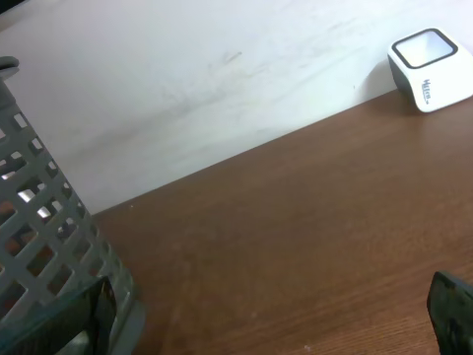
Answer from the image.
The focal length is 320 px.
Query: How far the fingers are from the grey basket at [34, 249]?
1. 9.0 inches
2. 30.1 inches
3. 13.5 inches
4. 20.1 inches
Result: 1. 9.0 inches
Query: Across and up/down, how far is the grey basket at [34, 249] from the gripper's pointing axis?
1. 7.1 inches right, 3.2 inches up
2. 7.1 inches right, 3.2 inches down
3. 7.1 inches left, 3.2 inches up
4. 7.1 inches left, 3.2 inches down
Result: 4. 7.1 inches left, 3.2 inches down
